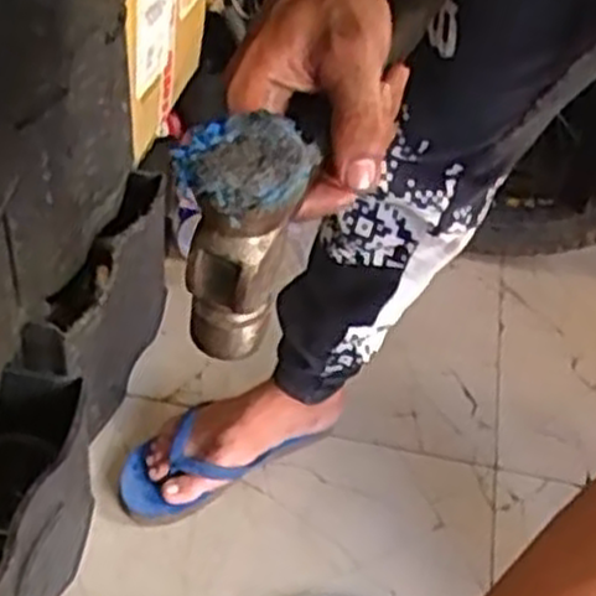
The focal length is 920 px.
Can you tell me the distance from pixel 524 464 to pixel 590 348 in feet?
0.78

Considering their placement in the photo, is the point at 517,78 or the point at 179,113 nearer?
the point at 517,78

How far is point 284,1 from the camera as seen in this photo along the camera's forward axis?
16.54 inches

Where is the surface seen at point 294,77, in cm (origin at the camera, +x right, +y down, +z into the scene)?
(-0.2, -10.0, 41.9)

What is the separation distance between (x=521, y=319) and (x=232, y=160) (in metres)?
0.99

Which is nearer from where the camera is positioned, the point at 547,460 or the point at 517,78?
the point at 517,78

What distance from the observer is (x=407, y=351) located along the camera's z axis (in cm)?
119.1

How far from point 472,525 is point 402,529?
80 millimetres

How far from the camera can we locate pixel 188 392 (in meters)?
1.12

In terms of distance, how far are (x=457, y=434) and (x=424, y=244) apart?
0.34 metres

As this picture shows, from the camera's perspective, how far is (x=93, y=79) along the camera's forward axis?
90.5 cm

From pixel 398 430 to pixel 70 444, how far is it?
0.44m

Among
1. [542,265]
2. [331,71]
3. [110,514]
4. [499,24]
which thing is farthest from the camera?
[542,265]

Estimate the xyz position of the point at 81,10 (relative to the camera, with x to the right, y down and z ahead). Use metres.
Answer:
(-0.198, -0.262, 0.845)

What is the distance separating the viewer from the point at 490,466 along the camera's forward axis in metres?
1.06

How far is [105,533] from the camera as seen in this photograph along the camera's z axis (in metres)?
0.94

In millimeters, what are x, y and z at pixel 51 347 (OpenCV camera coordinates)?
(-247, 50, 921)

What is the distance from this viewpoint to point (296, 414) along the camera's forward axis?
1002mm

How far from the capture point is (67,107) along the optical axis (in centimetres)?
85.5

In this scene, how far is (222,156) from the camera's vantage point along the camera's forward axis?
0.33m

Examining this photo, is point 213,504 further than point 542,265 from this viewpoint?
No

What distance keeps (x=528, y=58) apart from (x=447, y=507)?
0.53 metres

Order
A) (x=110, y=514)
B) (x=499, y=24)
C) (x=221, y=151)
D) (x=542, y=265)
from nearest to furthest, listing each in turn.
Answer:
(x=221, y=151) < (x=499, y=24) < (x=110, y=514) < (x=542, y=265)
